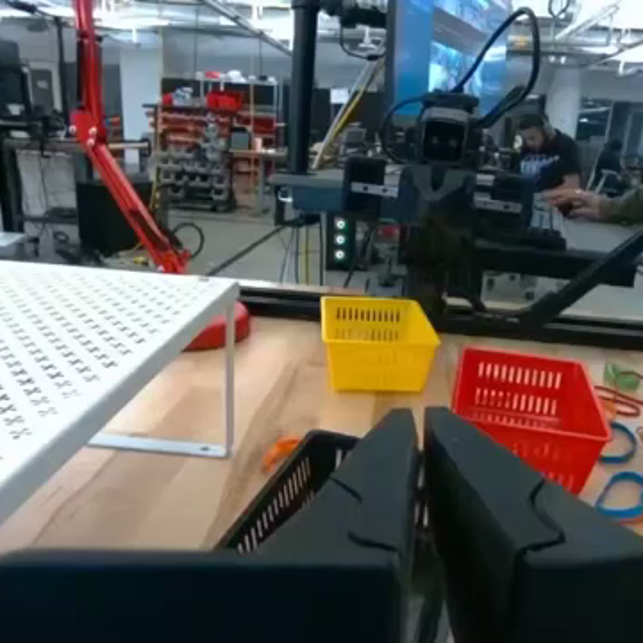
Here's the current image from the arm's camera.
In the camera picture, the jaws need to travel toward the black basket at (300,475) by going down.
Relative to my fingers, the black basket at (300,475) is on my left.
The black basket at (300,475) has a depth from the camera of 355 mm.
